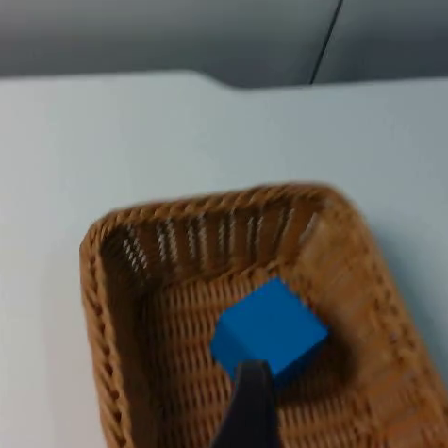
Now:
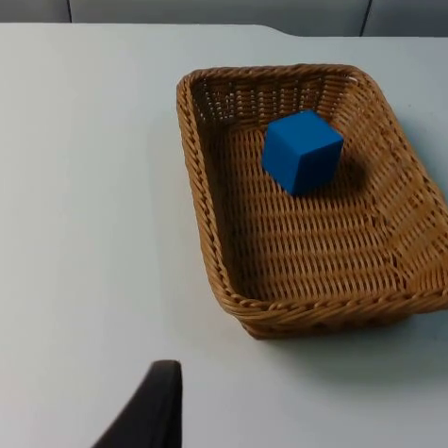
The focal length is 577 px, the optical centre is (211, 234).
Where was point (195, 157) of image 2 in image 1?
[119, 398]
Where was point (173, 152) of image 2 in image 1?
[83, 327]
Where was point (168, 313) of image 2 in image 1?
out of view
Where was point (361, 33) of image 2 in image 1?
[311, 78]
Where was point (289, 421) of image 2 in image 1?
out of view
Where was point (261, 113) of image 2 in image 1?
[204, 256]
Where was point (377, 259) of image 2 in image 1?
out of view
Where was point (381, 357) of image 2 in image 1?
out of view
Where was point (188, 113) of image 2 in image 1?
[102, 303]
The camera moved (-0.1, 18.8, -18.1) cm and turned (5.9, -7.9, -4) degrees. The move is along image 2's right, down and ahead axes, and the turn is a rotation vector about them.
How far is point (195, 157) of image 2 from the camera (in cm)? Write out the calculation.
Same point in image 1: (119, 398)
Lens distortion: small
Without the rotation = (119, 398) rotated by (-5.9, 7.9, 4) degrees = (184, 457)
Parallax in y = 457 - 157 = 300 px
Pixels from centre = 457 - 234 = 223 px
Depth = (focal length * move down - pixels from centre * move ahead) / parallax = (577 * 18.8 - 223 * (-18.1)) / 300 = (10847.6 - (-4036.3)) / 300 = 14883.9 / 300 = 49.6 cm
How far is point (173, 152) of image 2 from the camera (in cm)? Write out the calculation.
Same point in image 1: (83, 327)
Lens distortion: small
Without the rotation = (83, 327) rotated by (-5.9, 7.9, 4) degrees = (154, 380)
Parallax in y = 380 - 152 = 228 px
Pixels from centre = 380 - 234 = 146 px
Depth = (focal length * move down - pixels from centre * move ahead) / parallax = (577 * 18.8 - 146 * (-18.1)) / 228 = (10847.6 - (-2642.6)) / 228 = 13490.2 / 228 = 59.2 cm
